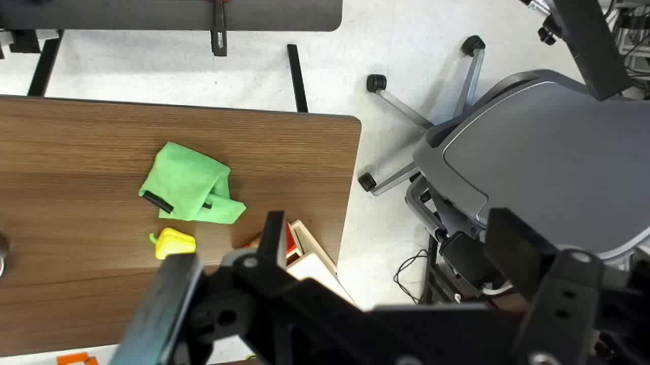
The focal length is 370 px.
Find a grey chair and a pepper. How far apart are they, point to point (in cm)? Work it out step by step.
Grey chair: pixel (548, 167), depth ≈ 80.6 cm
Pepper: pixel (175, 245), depth ≈ 58.2 cm
Gap across the image ≈ 72.8 cm
Depth gap = 80.6 - 58.2 = 22.4 cm
Straight-line distance = √(gap across the image² + depth gap²) = √(72.8² + 22.4²) = 76.2 cm
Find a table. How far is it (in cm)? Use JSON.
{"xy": [76, 162], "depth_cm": 53.2}
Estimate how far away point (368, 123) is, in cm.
138.3
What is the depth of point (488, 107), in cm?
100.3
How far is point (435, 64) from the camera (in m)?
1.342
